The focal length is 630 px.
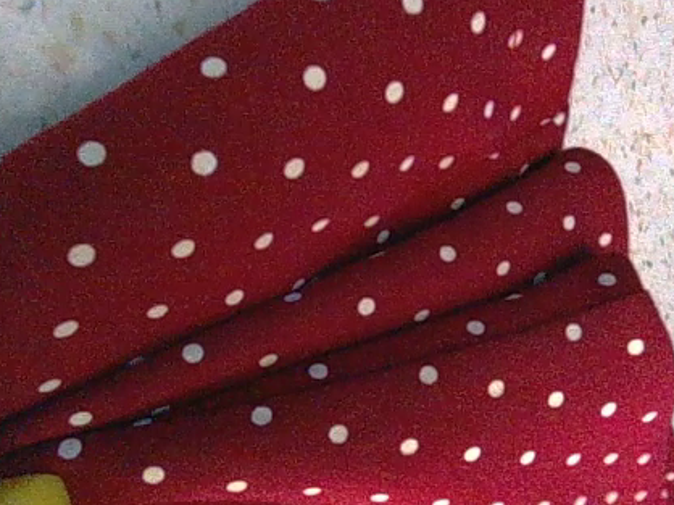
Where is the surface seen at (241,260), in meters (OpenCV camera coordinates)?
(-0.015, 0.001, 0.102)

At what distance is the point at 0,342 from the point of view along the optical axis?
0.283 ft

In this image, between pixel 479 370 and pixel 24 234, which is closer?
pixel 24 234

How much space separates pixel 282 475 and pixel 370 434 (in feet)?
0.06

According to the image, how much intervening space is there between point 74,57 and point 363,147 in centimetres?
4.5

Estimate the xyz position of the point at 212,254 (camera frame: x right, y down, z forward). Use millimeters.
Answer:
(-19, 0, 99)

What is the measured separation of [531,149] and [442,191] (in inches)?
1.02

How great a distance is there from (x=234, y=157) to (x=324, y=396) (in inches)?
1.72

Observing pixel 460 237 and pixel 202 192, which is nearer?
pixel 202 192

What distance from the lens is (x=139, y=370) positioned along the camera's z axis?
0.10 m

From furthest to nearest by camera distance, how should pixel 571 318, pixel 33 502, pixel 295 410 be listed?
pixel 571 318, pixel 295 410, pixel 33 502

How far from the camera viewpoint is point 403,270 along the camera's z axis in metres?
0.12

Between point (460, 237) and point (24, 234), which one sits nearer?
point (24, 234)

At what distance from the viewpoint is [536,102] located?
0.421 ft

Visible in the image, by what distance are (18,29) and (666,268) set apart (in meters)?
0.19

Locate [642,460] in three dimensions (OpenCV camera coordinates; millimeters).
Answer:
(73, 50, 144)

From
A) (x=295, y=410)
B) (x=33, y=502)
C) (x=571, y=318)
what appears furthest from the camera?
(x=571, y=318)

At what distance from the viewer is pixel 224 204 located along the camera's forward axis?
0.319 feet

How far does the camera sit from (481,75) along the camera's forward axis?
11.6cm

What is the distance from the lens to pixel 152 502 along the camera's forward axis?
3.91 inches

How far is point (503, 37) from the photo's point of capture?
116 mm

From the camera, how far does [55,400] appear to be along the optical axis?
0.310ft

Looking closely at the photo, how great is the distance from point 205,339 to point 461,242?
0.05 meters
